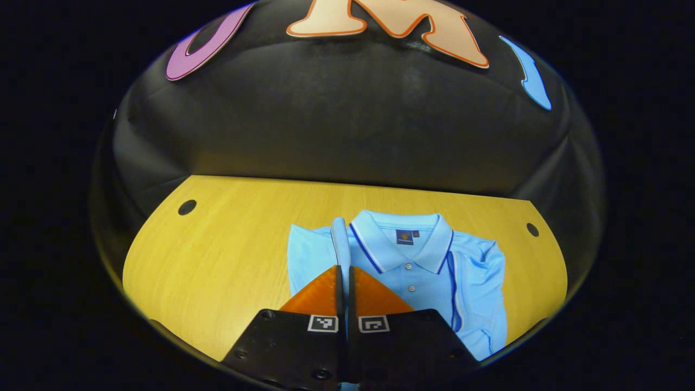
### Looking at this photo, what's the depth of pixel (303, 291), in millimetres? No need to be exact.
97

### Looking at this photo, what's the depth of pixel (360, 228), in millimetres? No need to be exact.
239

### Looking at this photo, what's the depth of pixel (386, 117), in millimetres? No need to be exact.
239

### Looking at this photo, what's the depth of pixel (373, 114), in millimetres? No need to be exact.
238

